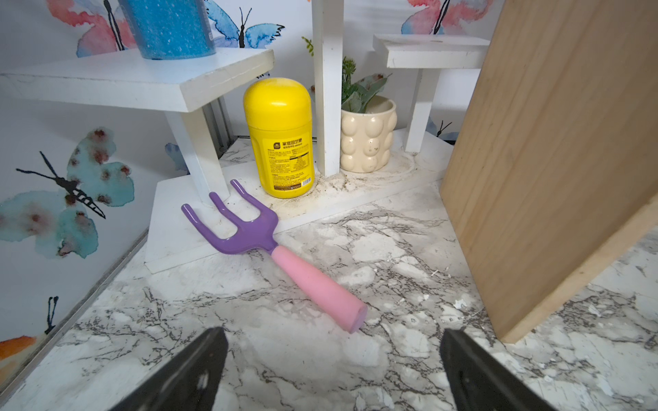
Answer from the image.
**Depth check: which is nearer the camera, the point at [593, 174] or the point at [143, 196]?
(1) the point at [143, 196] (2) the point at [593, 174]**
(2) the point at [593, 174]

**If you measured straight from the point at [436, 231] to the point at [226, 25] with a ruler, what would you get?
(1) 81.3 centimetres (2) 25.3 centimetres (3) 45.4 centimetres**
(3) 45.4 centimetres

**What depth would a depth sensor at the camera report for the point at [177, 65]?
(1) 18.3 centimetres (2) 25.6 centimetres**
(1) 18.3 centimetres

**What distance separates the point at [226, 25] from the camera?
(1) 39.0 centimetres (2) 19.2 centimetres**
(1) 39.0 centimetres

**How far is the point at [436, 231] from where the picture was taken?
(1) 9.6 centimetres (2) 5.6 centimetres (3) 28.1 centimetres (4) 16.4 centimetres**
(3) 28.1 centimetres

